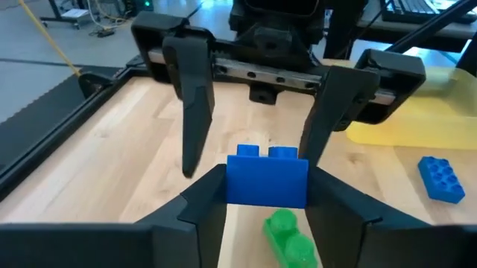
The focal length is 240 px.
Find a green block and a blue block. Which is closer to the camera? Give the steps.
Green block: at (292, 246), depth: about 23.0 cm
Blue block: at (444, 188), depth: about 30.2 cm
Comparison: 23.0 < 30.2
Closer: green block
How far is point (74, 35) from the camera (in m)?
3.231
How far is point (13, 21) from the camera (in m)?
3.634
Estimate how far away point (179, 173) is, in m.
0.343
